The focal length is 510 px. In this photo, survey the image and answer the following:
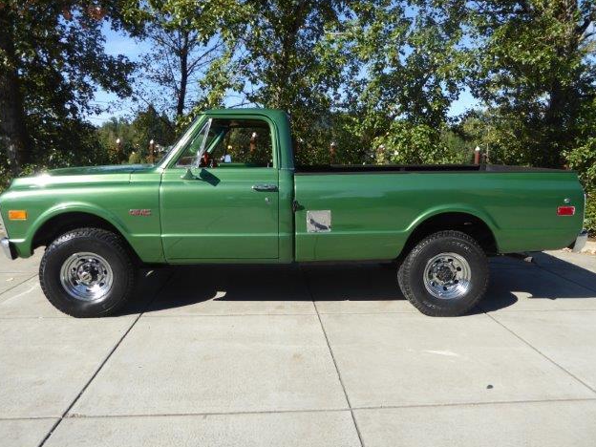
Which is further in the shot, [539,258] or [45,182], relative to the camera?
[539,258]

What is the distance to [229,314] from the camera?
16.4ft

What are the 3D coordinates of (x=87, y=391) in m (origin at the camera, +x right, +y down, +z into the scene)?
(-1.42, 1.13, 3.46)

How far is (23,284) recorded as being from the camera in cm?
602

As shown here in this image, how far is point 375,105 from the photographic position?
29.5 ft

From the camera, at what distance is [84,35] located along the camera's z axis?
1210 cm

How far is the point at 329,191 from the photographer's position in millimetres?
4783

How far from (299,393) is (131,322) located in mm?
2043

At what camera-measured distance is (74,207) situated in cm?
468

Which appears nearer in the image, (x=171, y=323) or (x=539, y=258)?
(x=171, y=323)

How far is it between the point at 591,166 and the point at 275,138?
24.0ft

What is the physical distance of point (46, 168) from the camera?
1161 centimetres

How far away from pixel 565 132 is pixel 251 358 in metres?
8.84

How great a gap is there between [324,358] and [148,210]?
2.10 meters

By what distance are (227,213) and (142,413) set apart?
2043mm

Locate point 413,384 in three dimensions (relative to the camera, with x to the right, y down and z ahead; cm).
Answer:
(81, 113, 361)

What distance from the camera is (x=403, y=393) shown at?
348 centimetres

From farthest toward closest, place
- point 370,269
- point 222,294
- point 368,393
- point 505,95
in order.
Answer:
point 505,95
point 370,269
point 222,294
point 368,393

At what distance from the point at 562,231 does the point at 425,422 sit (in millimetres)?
2795

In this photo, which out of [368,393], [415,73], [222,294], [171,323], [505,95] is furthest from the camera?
[505,95]

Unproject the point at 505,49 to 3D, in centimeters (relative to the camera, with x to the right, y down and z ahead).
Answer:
(354, -297, 878)

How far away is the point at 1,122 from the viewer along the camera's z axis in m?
11.8

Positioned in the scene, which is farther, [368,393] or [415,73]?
[415,73]
